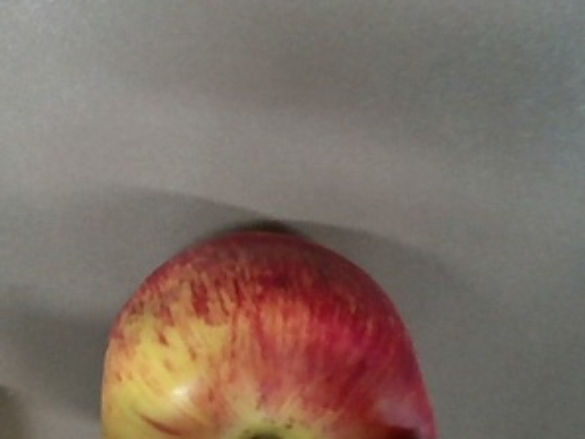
1. Is pixel column 390, row 121 nearer the camera than pixel column 219, row 351 is? Yes or no?
No.
2. Pixel column 247, row 382 vs pixel column 513, row 22, which is nearer the lens?
Pixel column 247, row 382.
3. Give a pixel on the apple, and its distance along the optical axis in inches.
column 260, row 438, 5.9 in
